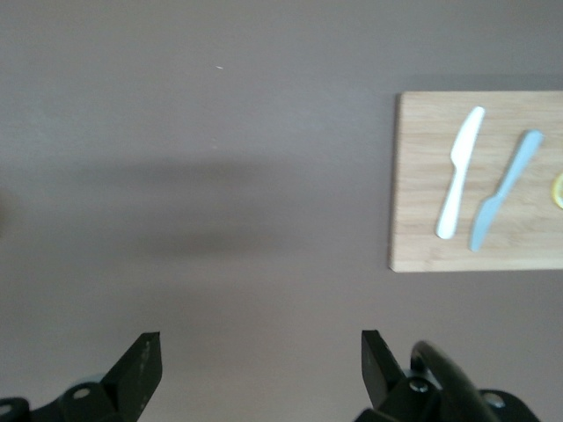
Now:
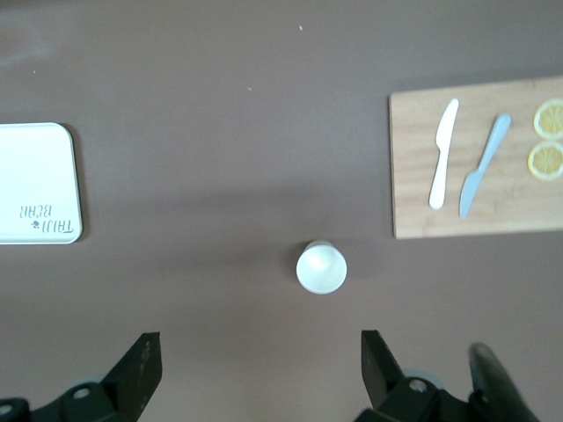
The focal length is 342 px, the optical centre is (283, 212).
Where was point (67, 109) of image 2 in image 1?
out of view
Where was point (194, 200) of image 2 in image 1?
[138, 210]
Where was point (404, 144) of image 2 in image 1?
[413, 157]
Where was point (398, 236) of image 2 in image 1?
[395, 270]
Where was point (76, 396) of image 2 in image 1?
on the gripper
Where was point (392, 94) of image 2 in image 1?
[405, 93]
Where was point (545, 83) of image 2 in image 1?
out of view
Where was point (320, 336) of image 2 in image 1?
[292, 383]
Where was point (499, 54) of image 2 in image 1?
[534, 55]
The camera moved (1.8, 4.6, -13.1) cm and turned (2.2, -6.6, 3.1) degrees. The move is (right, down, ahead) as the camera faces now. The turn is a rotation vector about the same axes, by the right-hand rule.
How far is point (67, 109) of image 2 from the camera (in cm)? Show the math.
Match in image 1: out of view, so can't triangulate
Depth ≈ 59.5 cm
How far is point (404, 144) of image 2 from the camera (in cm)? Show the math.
Match in image 1: (413, 157)
Lens distortion: small
Corrected for the turn = (413, 157) rotated by (-2.2, 6.6, -3.1) degrees = (456, 160)
Parallax in x = 456 − 404 = 52 px
Pixels from centre = 456 − 283 = 173 px
Depth = (focal length × move right − pixels from centre × move ahead) / parallax = (342 × 1.8 − 173 × (-13.1)) / 52 = (615.6 − (-2266.3)) / 52 = 2881.9 / 52 = 55.4 cm
